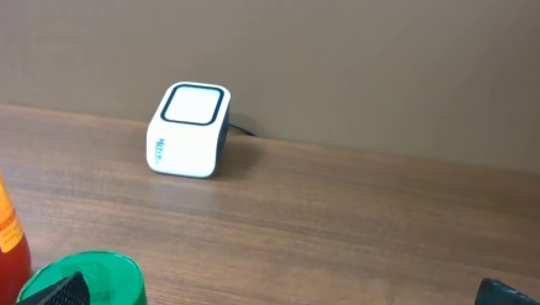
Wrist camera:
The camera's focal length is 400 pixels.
- 3D dist the spot at pixel (486, 219) to the spot at pixel (281, 152): 286 millimeters
- which nearer the spot at pixel (281, 152) or the spot at pixel (130, 299): the spot at pixel (130, 299)
- the spot at pixel (379, 30) vs the spot at pixel (486, 219) closest: the spot at pixel (486, 219)
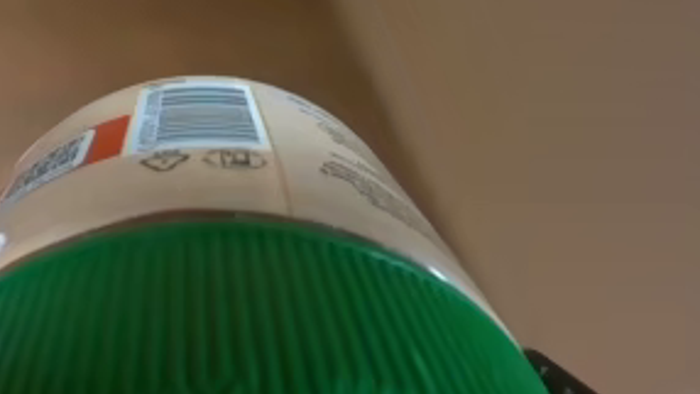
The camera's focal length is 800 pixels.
- 3D dist the spot at pixel (155, 179) to the spot at pixel (600, 106): 843 millimeters
- which nearer the spot at pixel (642, 365) or the spot at pixel (67, 50): the spot at pixel (67, 50)
- the spot at pixel (600, 106) vs the spot at pixel (155, 179) closest: the spot at pixel (155, 179)
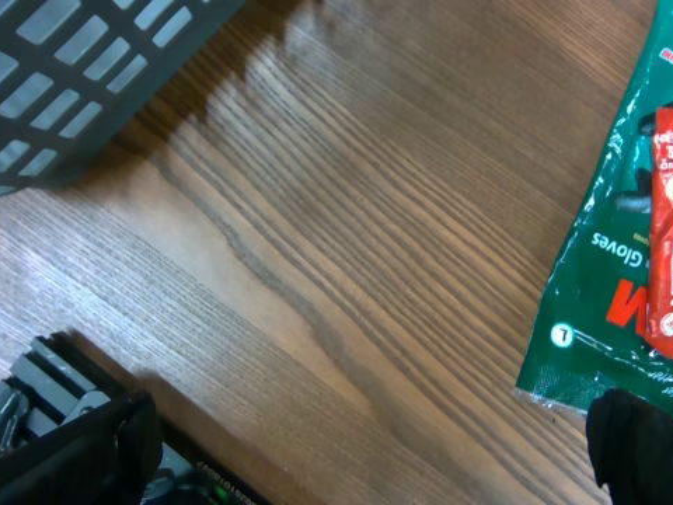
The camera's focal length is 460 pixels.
- 3D dist the spot at pixel (628, 87) to the spot at pixel (473, 354): 201 millimeters
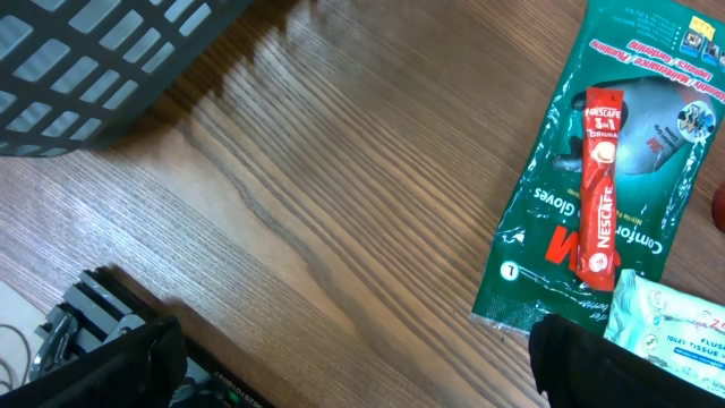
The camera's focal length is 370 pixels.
- 3D dist the spot at pixel (6, 181) to the spot at pixel (440, 102): 361 millimeters
